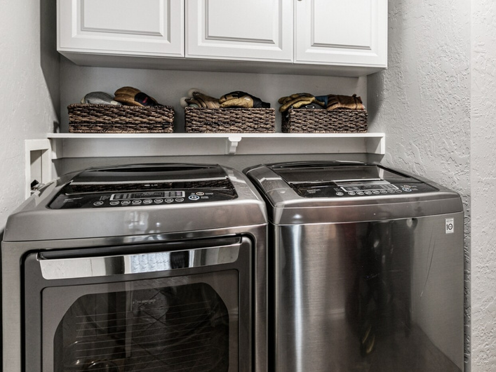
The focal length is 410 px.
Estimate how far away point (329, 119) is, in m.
1.848
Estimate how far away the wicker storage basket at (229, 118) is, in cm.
171.3
